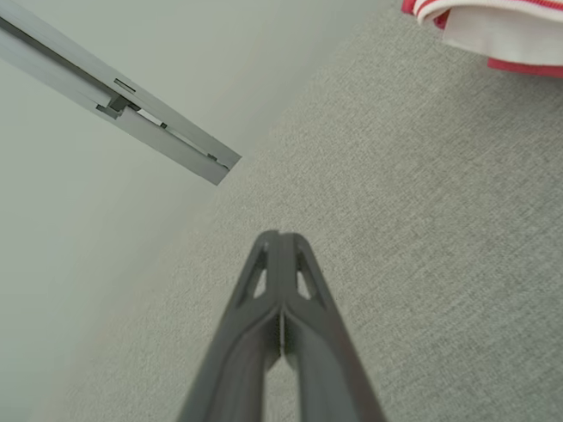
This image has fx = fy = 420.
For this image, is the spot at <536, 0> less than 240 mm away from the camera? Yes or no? yes
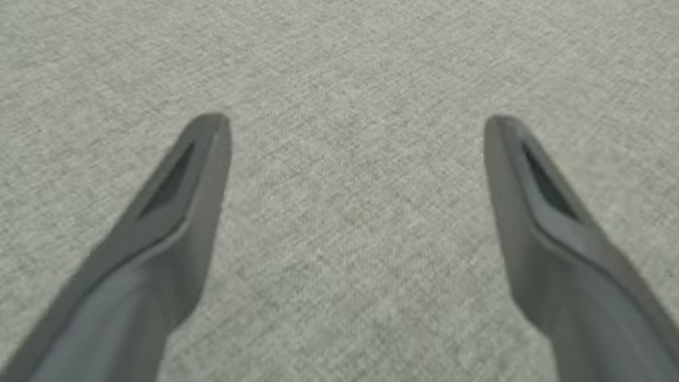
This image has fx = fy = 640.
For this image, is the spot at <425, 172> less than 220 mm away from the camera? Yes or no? yes
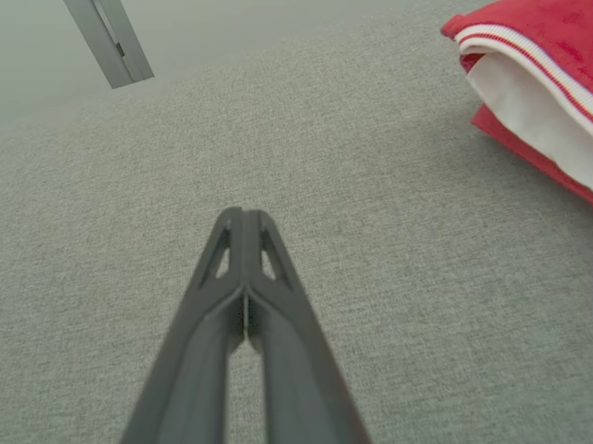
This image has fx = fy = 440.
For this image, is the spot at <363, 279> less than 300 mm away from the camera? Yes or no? yes
